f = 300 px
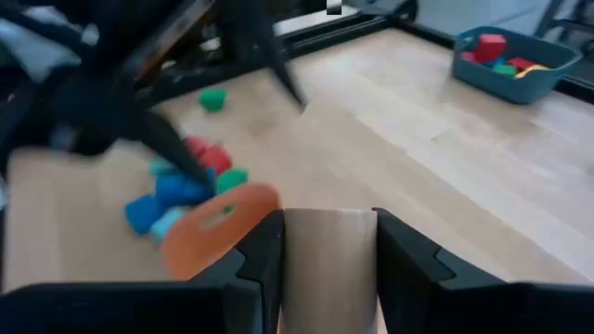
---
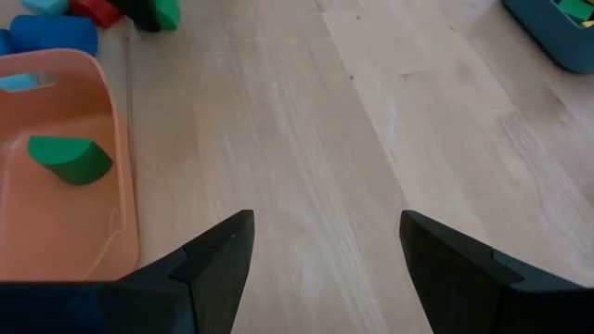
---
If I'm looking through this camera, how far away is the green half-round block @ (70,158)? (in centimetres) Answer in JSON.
{"answer_cm": 18.6}
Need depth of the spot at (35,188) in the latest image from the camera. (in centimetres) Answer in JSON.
{"answer_cm": 20.5}
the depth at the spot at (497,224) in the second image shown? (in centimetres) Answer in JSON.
{"answer_cm": 21.9}
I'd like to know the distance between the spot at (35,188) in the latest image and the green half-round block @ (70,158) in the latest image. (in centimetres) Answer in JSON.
{"answer_cm": 4.8}
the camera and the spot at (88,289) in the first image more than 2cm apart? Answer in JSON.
{"answer": true}
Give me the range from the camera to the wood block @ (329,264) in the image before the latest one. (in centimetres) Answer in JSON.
{"answer_cm": 8.1}
